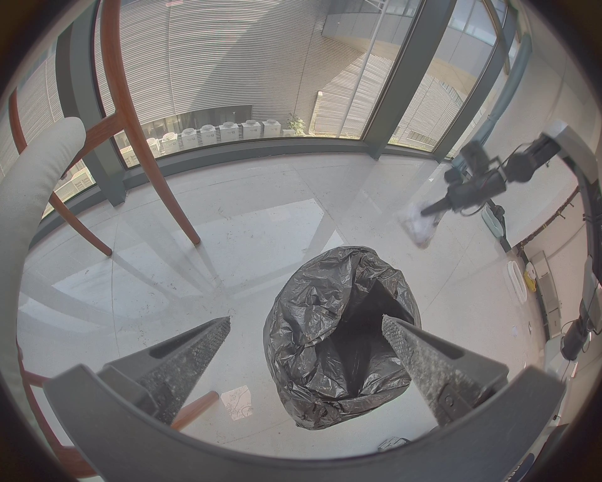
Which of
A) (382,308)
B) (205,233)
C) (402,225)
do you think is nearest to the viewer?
(382,308)

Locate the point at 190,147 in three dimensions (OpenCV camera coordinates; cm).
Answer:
(-49.8, -41.9, 57.8)

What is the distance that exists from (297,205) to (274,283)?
311 mm

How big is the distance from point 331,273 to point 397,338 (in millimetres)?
128

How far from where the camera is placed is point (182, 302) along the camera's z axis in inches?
13.80

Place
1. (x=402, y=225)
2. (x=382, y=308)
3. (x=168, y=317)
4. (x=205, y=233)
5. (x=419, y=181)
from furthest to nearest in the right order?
(x=419, y=181) → (x=402, y=225) → (x=205, y=233) → (x=168, y=317) → (x=382, y=308)

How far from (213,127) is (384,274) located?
82.3 cm

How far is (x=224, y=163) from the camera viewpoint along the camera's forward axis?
2.141 ft

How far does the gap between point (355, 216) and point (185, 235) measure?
0.63 meters

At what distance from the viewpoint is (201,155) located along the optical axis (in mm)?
574

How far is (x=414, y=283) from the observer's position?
0.54 m

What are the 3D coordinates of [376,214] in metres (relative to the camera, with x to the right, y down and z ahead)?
(0.336, -0.117, 0.676)

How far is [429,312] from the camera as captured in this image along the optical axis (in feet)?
1.61

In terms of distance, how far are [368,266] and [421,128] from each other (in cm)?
162.5

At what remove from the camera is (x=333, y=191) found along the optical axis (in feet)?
2.27

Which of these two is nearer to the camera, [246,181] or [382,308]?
[382,308]

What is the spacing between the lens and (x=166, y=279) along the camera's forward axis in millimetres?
364

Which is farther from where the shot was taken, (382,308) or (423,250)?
(423,250)

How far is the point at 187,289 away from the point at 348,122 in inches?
43.80

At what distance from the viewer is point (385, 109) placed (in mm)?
710

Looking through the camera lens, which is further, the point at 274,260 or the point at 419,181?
the point at 419,181

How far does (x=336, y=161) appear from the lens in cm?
83.5

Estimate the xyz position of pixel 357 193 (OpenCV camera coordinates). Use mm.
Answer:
(267, -225, 724)
